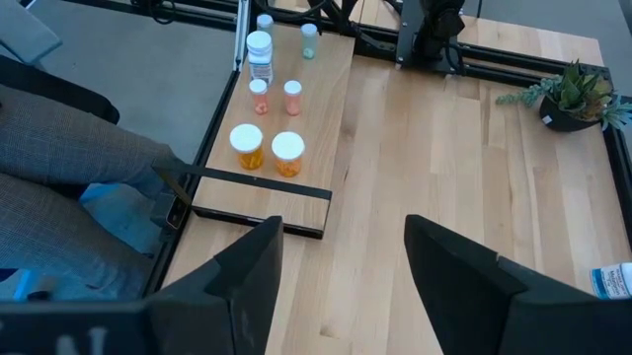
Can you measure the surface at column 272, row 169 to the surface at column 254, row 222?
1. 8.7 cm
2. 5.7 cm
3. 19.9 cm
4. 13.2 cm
1. 8.7 cm
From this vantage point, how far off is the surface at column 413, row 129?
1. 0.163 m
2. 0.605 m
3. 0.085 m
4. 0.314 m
2. 0.605 m
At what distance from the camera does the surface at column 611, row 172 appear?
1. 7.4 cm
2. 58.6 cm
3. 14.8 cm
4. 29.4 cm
2. 58.6 cm
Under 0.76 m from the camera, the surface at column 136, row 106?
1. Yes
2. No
2. No
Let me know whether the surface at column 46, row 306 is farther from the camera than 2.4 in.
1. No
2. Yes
1. No
